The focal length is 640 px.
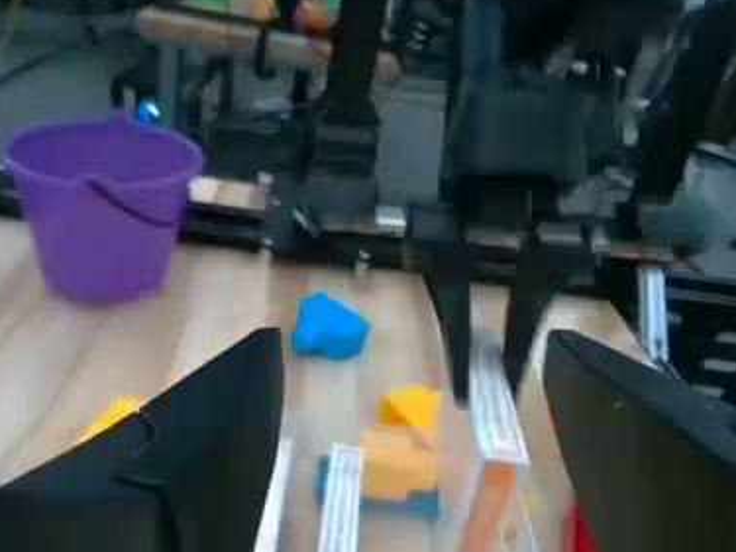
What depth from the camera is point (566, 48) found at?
0.28 metres

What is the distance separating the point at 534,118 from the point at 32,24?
5183mm

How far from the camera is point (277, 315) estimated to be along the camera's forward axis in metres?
0.63

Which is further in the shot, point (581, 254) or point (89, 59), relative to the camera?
point (89, 59)

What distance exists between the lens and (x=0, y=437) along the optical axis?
1.436ft

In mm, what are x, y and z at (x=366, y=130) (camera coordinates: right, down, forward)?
(-2, -151, 655)

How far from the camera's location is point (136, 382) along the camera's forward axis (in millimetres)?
511

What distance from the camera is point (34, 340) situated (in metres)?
0.53

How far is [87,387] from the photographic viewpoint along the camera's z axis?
0.49 m

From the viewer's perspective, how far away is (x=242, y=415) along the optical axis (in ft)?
0.26

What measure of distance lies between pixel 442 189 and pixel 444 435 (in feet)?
0.78

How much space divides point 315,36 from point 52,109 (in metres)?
2.10

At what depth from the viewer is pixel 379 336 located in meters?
0.63

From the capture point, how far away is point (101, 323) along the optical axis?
1.859 feet

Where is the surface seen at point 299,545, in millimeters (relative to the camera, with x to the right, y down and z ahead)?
(-44, 171, 410)

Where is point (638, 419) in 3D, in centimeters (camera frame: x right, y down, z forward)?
(3.3, 1.7, 7.8)

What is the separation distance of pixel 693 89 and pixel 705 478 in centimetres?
69.4

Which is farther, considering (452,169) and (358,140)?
(358,140)

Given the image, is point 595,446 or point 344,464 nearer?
point 595,446

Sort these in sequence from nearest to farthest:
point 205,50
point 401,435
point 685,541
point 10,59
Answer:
point 685,541 → point 401,435 → point 205,50 → point 10,59

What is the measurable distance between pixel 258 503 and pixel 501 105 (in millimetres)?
210

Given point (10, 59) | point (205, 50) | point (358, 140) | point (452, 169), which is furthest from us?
point (10, 59)

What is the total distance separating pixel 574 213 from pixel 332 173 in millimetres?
402
